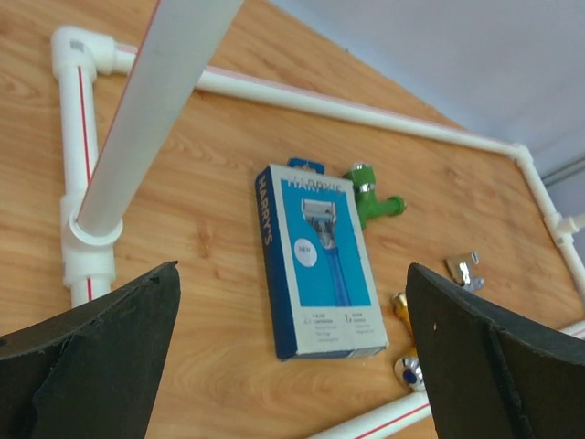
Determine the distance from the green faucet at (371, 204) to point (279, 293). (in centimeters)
Close to 18.7 cm.
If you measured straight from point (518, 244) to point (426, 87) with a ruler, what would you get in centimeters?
Roughly 34.0 cm.
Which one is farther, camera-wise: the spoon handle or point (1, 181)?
I don't see a spoon handle.
